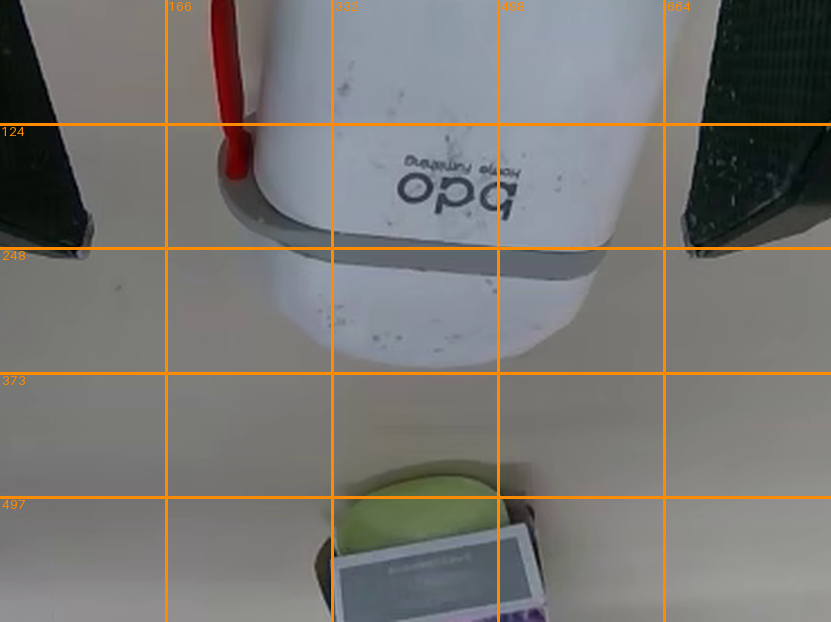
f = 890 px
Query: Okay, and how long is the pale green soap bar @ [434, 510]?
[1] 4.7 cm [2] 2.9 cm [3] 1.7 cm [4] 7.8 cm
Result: 1
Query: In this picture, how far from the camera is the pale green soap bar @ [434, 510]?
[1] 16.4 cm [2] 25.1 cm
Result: 2
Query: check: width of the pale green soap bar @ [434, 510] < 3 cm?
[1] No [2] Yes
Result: 2
